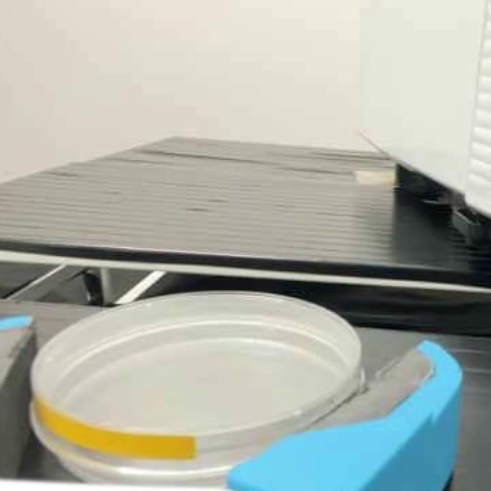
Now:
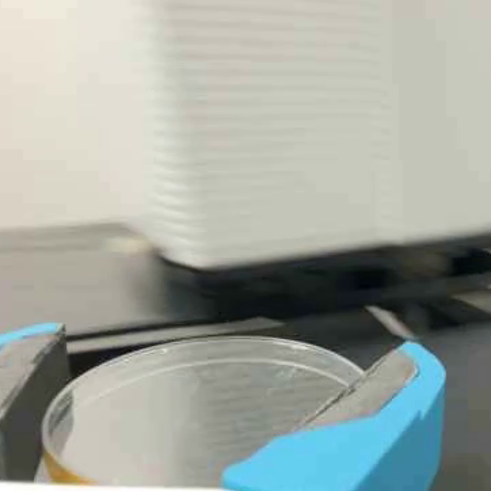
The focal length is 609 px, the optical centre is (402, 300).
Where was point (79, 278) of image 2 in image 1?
[330, 204]
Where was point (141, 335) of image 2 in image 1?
[404, 281]
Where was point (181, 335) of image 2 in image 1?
[446, 290]
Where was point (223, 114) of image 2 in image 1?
out of view
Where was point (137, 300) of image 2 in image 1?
[395, 239]
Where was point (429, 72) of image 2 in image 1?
out of view
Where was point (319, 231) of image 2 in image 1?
out of view
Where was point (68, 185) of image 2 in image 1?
[310, 107]
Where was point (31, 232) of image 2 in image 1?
[274, 149]
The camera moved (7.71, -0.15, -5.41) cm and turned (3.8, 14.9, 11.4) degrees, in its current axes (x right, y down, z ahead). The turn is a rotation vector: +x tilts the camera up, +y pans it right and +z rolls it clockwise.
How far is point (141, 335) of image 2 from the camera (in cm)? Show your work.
In image 1: (404, 281)
Lens distortion: small
Without the rotation = (404, 281) rotated by (-3.8, -14.9, -11.4) degrees = (243, 338)
Shift in x = 243 - 141 = 102 px
Pixels from centre = 243 - 402 = -159 px
Depth = (focal length * move right - pixels from centre * move ahead) / shift = (609 * 7.71 - (-159) * (-5.41)) / 102 = (4695.39 - 860.19) / 102 = 3835.2 / 102 = 37.6 cm
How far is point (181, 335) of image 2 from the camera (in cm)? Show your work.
In image 1: (446, 290)
Lens distortion: small
Without the rotation = (446, 290) rotated by (-3.8, -14.9, -11.4) degrees = (288, 338)
Shift in x = 288 - 181 = 107 px
Pixels from centre = 288 - 402 = -114 px
Depth = (focal length * move right - pixels from centre * move ahead) / shift = (609 * 7.71 - (-114) * (-5.41)) / 107 = (4695.39 - 616.74) / 107 = 4078.65 / 107 = 38.1 cm
